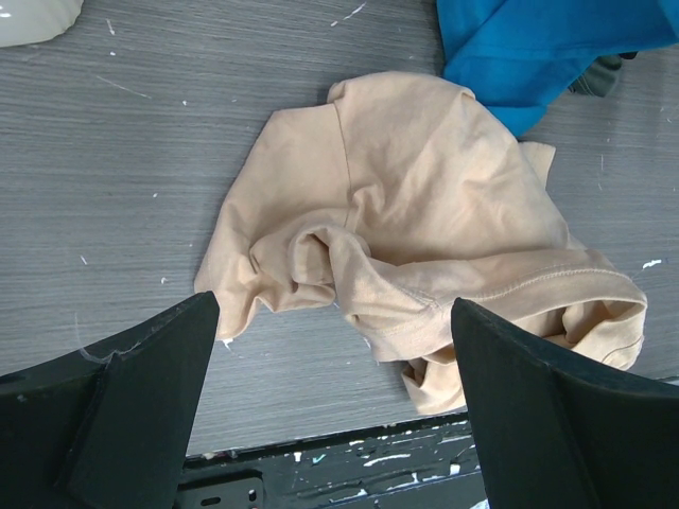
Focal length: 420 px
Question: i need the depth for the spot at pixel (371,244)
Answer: 13.0 inches.

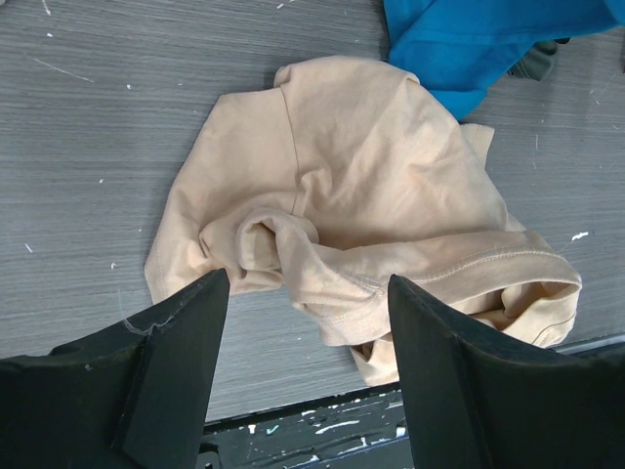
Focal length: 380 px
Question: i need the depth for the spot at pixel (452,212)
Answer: 12.0 inches.

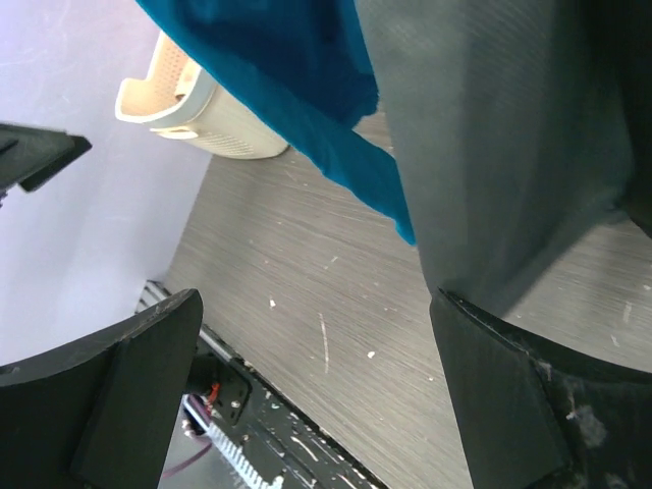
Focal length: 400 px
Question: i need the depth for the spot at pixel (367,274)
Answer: 20.2 inches.

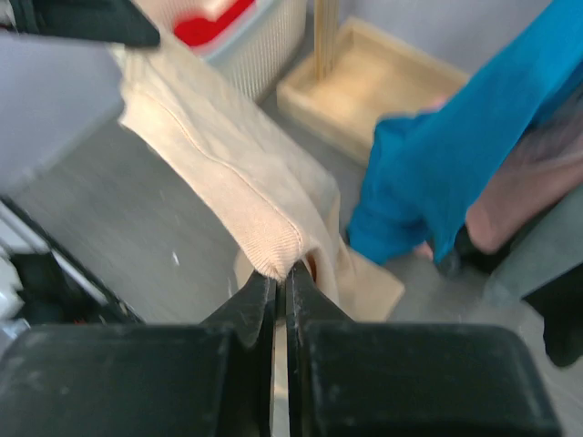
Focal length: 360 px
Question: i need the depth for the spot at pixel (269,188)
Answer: 5.2 inches.

